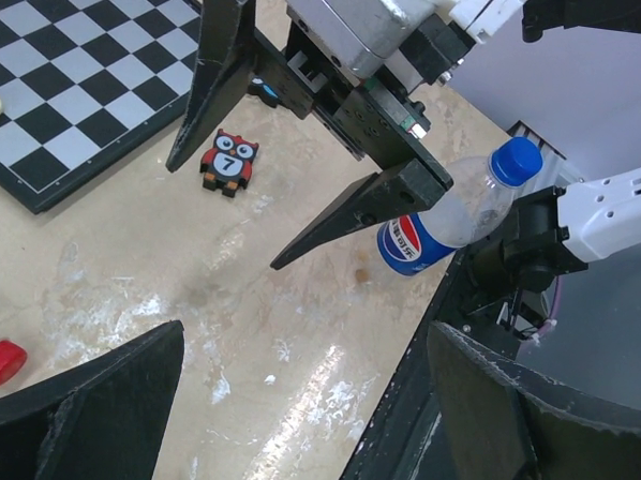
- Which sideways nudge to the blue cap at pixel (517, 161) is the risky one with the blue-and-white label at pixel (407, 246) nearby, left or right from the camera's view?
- left
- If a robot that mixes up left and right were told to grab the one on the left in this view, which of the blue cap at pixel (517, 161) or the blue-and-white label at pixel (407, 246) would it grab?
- the blue cap
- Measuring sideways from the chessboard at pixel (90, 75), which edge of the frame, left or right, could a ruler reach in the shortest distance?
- left
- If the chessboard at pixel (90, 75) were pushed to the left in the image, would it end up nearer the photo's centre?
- no
